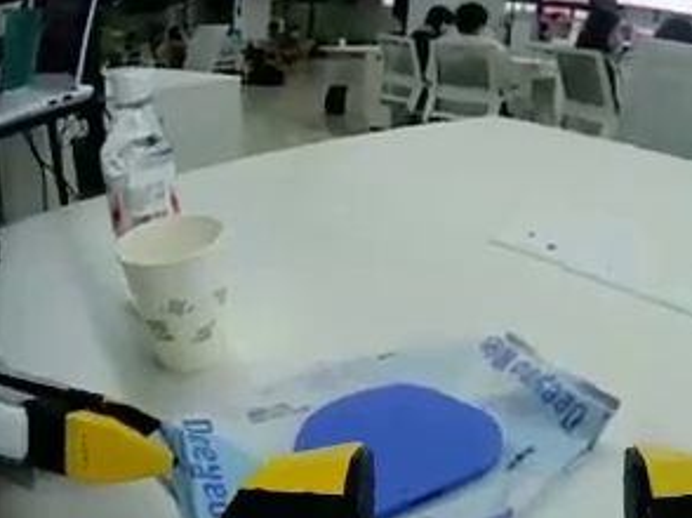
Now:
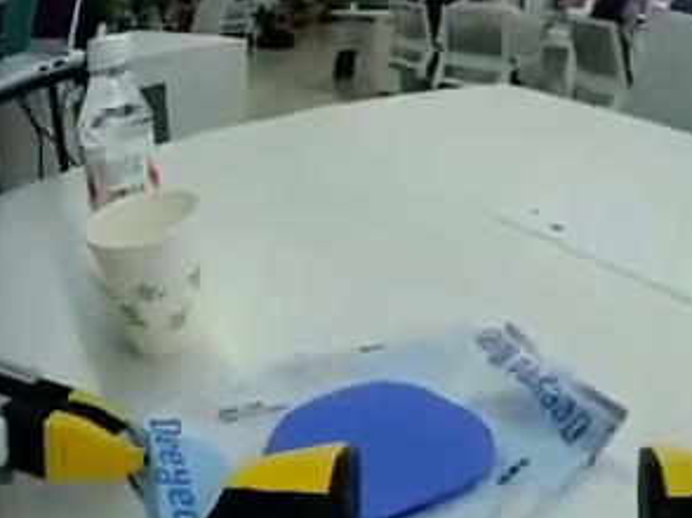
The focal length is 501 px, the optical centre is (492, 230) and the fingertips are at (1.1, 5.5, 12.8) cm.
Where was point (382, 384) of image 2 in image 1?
[398, 387]
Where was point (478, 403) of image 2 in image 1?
[487, 402]
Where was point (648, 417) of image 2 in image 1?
[638, 410]
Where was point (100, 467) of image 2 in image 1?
[125, 465]
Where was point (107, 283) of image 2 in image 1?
[134, 301]
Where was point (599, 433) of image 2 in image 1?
[595, 421]
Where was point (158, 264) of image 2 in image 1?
[187, 282]
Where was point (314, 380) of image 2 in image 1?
[335, 384]
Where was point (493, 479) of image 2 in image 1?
[502, 466]
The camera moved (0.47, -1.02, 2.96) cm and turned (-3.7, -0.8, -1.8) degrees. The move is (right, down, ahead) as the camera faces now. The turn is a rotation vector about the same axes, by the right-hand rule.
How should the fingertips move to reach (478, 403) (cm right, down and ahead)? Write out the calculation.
In image 1: (487, 402)
Lens distortion: small
Corrected for the turn = (487, 402) rotated by (3.7, 0.8, 1.8) degrees = (489, 366)
Shift in y = 366 - 403 = -37 px
Pixels from centre = 366 - 230 = 136 px
Depth = (focal length × move down - pixels from centre × move ahead) / shift = (501 × (-1.02) - 136 × 2.96) / (-37) = (-511.02 - 402.56) / (-37) = -913.58 / (-37) = 24.7 cm
Right of the camera ≈ -0.7 cm
Down from the camera ≈ 8.9 cm
From the fingertips = (right, down, depth) - fingertips = (-0.7, 8.9, 24.7) - (1.1, 5.5, 12.8) = (-1.8, 3.4, 11.9) cm
Between the fingers? no
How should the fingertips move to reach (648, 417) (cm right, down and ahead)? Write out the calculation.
In image 1: (638, 410)
Lens distortion: large, but it has little effect on this depth
Corrected for the turn = (638, 410) rotated by (3.7, 0.8, 1.8) degrees = (637, 379)
Shift in y = 379 - 417 = -38 px
Pixels from centre = 379 - 230 = 149 px
Depth = (focal length × move down - pixels from centre × move ahead) / shift = (501 × (-1.02) - 149 × 2.96) / (-38) = (-511.02 - 441.04) / (-38) = -952.06 / (-38) = 25.1 cm
Right of the camera ≈ 8.5 cm
Down from the camera ≈ 10.2 cm
From the fingertips = (right, down, depth) - fingertips = (8.5, 10.2, 25.1) - (1.1, 5.5, 12.8) = (7.4, 4.7, 12.3) cm
Between the fingers? no
